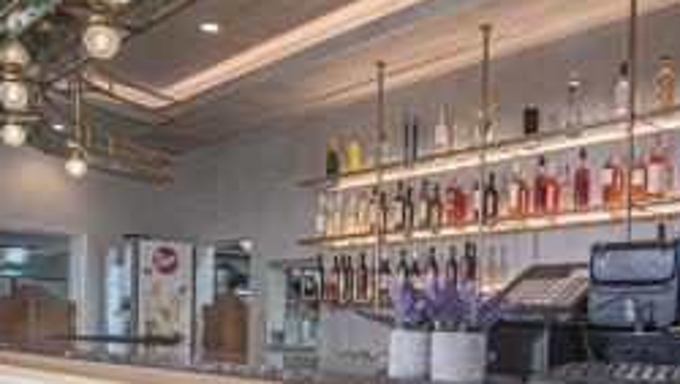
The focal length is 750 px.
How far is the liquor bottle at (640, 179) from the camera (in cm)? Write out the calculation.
Edges: (639, 154), (639, 201)
Actual size ≈ 25.5 cm
Apparent size = 201 − 154 = 47 px
Depth = focal length × actual size / apparent size = 750 × 25.5 / 47 = 406.9 cm
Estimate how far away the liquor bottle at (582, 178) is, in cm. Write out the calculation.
Edges: (582, 148), (581, 208)
Actual size ≈ 34.4 cm
Apparent size = √((582 − 581)² + (208 − 148)²) = 60 px
Depth = focal length × actual size / apparent size = 750 × 34.4 / 60 = 430.0 cm
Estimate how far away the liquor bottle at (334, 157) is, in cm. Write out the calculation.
Edges: (333, 138), (332, 177)
Actual size ≈ 31.4 cm
Apparent size = √((333 − 332)² + (177 − 138)²) = 39 px
Depth = focal length × actual size / apparent size = 750 × 31.4 / 39 = 603.8 cm
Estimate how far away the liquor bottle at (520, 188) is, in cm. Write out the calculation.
Edges: (518, 165), (519, 216)
Actual size ≈ 31.1 cm
Apparent size = √((519 − 518)² + (216 − 165)²) = 51 px
Depth = focal length × actual size / apparent size = 750 × 31.1 / 51 = 457.4 cm
